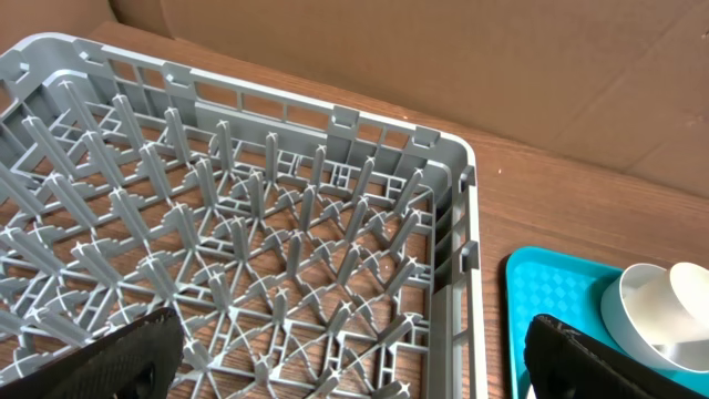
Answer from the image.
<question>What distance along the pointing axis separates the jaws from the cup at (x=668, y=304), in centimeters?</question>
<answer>21.3 cm</answer>
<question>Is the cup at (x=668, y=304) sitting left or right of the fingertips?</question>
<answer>Right</answer>
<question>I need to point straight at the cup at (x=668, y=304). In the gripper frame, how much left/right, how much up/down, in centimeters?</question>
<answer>Right by 32.3 cm, down by 18.6 cm</answer>
